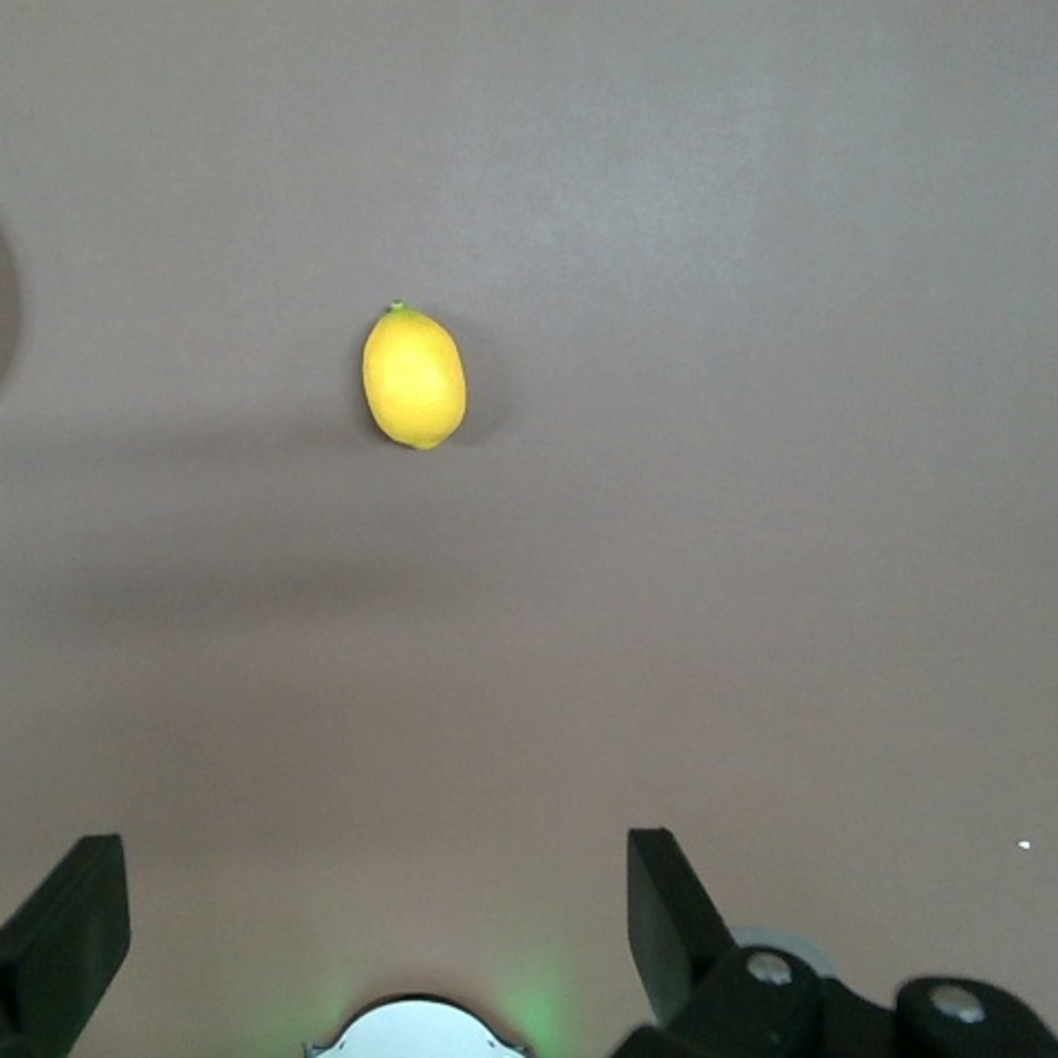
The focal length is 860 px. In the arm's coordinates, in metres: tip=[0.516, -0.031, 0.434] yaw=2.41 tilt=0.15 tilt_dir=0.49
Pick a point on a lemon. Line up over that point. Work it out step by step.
Lemon: pixel (413, 373)
Where the gripper would land: (444, 459)
Error right in the picture ≈ -0.016 m
Error up in the picture ≈ 0.063 m
Picture right, in the arm's axes = (cos(yaw), sin(yaw)) = (cos(2.41), sin(2.41)) = (-0.744, 0.668)
Picture up, in the arm's axes = (-sin(yaw), cos(yaw)) = (-0.668, -0.744)
Move = error right · picture right + error up · picture up = -0.016 · (-0.744, 0.668) + 0.063 · (-0.668, -0.744) = (-0.030, -0.058) m
New position = tip + move = (0.516, -0.031) + (-0.030, -0.058) = (0.486, -0.089) m
Length of the move = √((-0.030)² + (-0.058)²) = 0.065 m
Already lined up (within 0.02 m)? 0.065 ≥ 0.02, so no
